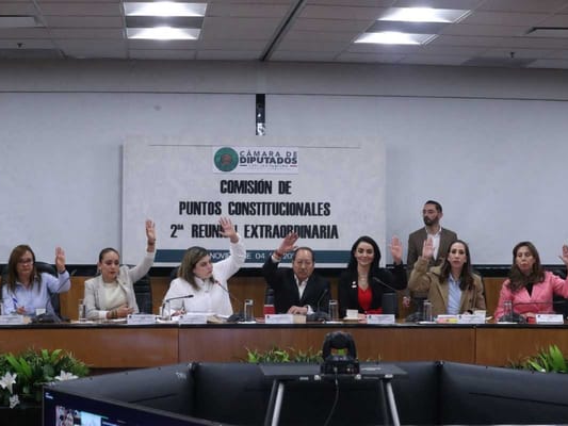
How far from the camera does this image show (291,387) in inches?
103

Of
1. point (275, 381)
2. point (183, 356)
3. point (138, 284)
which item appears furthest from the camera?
point (138, 284)

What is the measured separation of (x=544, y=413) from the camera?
2583 mm

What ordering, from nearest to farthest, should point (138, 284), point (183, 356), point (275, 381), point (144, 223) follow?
point (275, 381), point (183, 356), point (138, 284), point (144, 223)

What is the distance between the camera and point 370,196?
8.76 metres

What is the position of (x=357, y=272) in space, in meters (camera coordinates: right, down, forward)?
(0.50, 0.41, 6.52)

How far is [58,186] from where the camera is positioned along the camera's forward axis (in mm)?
8839

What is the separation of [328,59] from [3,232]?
3384mm

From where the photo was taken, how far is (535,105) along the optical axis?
9.27 meters

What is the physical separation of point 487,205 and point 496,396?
262 inches

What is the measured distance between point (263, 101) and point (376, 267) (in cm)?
292

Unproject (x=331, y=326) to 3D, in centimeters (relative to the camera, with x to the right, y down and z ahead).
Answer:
(28, 65, 548)

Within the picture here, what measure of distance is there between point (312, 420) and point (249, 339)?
109 inches

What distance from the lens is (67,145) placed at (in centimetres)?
885

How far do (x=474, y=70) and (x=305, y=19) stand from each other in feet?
8.99

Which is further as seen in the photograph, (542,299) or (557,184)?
(557,184)

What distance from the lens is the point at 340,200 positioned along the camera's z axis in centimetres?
876

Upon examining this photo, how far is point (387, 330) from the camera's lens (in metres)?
5.56

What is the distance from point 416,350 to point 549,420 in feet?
9.88

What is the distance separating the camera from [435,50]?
820cm

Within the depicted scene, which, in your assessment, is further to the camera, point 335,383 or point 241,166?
point 241,166

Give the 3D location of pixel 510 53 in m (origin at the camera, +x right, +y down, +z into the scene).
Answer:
(1.99, -1.40, 8.35)

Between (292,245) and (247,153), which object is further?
(247,153)
